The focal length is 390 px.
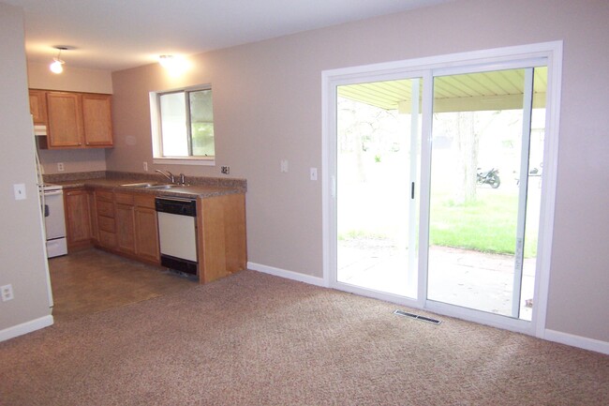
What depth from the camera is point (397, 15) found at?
3.30 metres

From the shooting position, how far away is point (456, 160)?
3307 mm

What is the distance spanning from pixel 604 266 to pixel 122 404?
316 centimetres

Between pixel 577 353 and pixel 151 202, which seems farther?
pixel 151 202

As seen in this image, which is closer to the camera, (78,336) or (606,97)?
(606,97)

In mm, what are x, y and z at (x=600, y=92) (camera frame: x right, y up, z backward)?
(1916, 717, -2557)

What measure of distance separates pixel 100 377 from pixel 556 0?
152 inches

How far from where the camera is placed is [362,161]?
3938 millimetres

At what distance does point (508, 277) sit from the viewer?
3.21 m

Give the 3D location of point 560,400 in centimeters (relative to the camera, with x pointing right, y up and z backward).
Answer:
(144, -111, -222)

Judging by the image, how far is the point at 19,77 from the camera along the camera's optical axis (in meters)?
3.02

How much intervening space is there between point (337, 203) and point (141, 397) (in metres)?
2.38

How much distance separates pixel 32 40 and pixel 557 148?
4976mm

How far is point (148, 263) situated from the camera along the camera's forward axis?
4863mm

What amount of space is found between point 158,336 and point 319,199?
191 centimetres

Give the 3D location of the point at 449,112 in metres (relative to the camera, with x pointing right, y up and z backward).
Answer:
(1.21, 0.76, -3.29)

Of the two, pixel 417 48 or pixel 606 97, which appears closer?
pixel 606 97

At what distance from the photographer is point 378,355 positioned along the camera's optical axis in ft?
8.93

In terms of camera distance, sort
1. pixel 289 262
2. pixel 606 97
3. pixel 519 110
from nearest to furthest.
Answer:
pixel 606 97, pixel 519 110, pixel 289 262

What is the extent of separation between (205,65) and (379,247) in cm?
300

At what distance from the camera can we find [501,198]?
10.3 ft

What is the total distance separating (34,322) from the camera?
317 cm

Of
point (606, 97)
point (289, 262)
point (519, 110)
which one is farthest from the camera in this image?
point (289, 262)
